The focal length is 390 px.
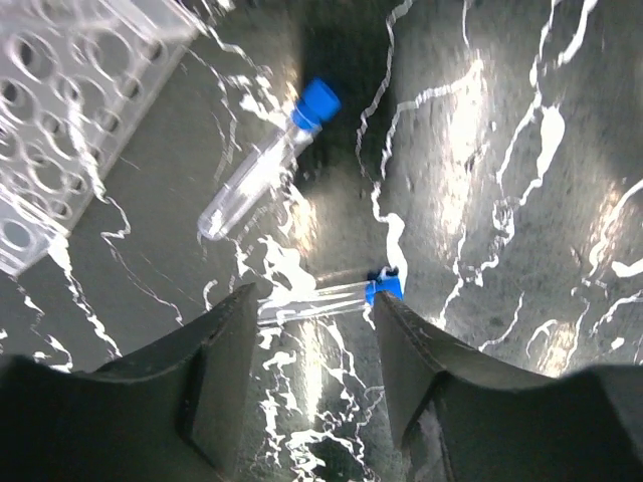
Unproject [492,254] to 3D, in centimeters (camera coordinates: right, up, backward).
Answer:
(7.9, -0.5, -18.2)

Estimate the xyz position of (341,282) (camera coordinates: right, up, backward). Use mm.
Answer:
(9, -19, -200)

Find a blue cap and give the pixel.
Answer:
(386, 287)

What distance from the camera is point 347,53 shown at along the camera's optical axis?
14.5cm

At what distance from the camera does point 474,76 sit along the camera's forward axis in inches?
5.67

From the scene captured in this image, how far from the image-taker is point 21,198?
0.192 m

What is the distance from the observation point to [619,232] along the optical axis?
0.555 ft

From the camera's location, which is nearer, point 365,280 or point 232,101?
point 232,101

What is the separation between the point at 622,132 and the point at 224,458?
17.6 cm

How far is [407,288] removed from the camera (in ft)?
0.647

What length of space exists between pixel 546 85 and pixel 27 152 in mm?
222

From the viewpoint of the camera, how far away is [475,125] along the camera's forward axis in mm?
153

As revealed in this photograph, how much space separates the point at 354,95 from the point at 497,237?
90 mm

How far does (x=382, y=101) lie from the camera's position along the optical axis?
6.01 inches

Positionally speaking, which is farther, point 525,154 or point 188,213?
point 188,213

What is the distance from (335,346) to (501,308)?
9.2 cm

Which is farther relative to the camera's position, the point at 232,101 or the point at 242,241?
the point at 242,241

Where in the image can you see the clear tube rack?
(60, 110)

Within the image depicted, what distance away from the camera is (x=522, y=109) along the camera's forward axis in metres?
0.148
